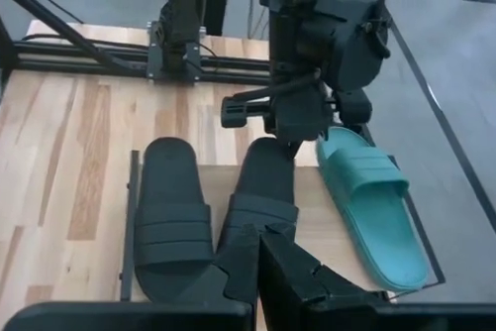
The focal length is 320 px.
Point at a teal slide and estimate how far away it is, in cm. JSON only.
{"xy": [366, 182], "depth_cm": 43.1}
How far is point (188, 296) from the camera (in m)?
0.06
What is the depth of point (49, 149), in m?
0.63
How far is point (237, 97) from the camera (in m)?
0.41
